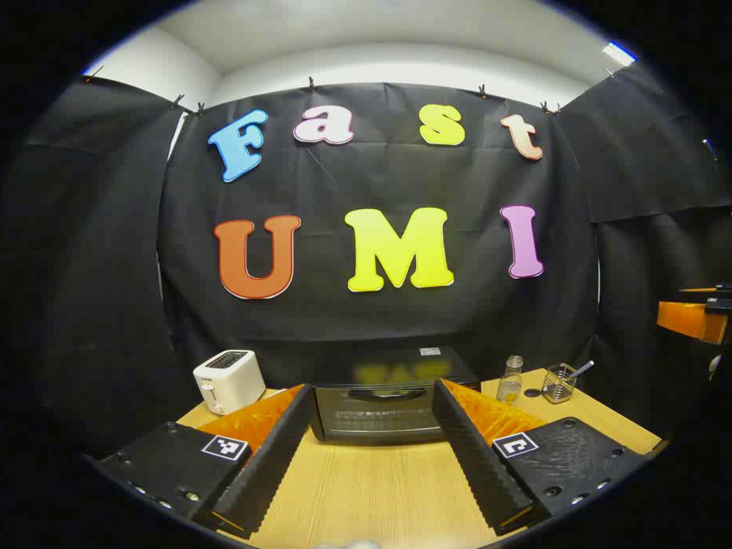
Prompt: distance from camera to point column 545, row 139?
Response: Roughly 774 mm

Prompt: distance from camera to the electric oven at column 389, row 401?
Response: Roughly 383 mm

Prompt: distance from camera to point column 534, row 170?
Response: Roughly 770 mm

